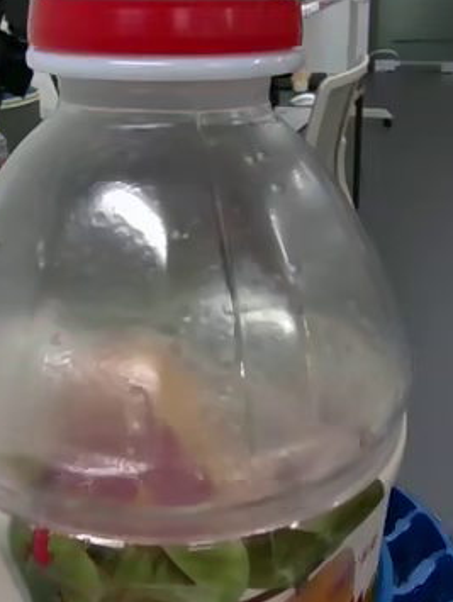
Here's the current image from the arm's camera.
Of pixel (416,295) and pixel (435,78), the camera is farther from pixel (435,78).
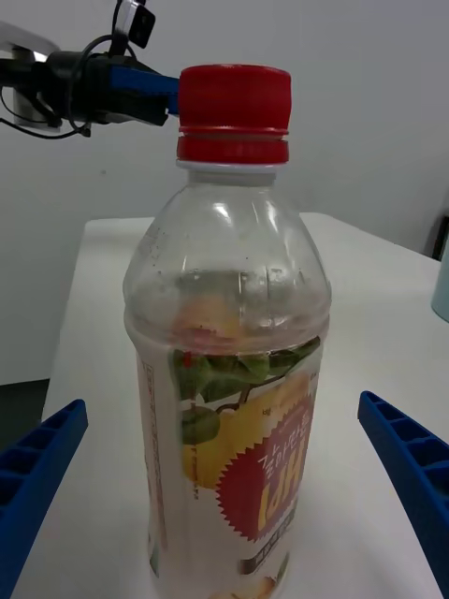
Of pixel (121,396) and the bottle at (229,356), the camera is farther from pixel (121,396).
